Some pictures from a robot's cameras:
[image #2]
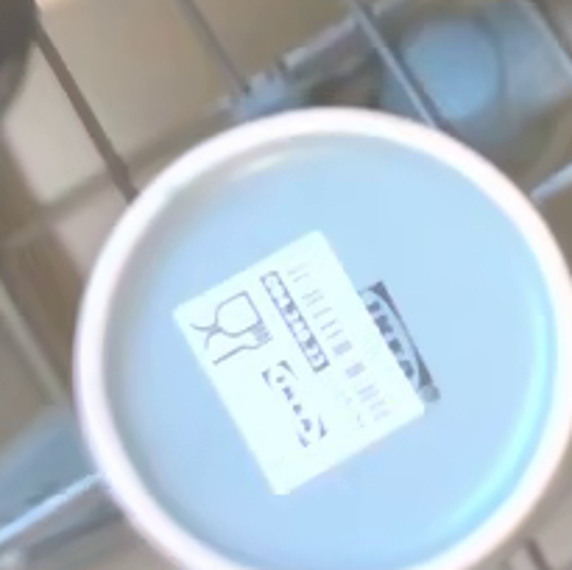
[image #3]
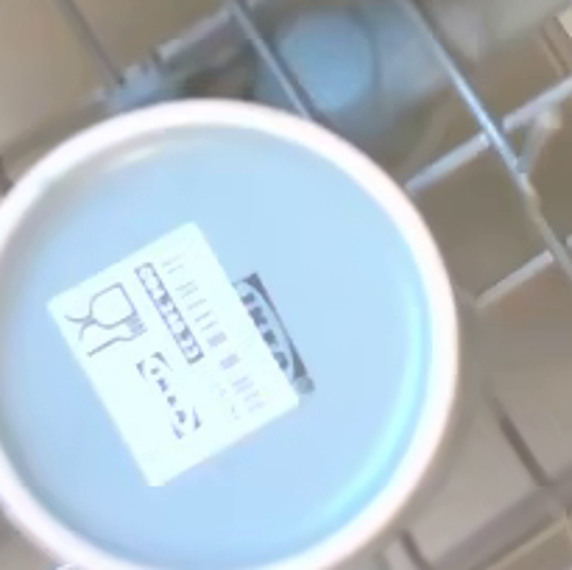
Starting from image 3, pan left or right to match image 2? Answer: Left
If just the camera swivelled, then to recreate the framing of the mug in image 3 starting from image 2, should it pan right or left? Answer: Right
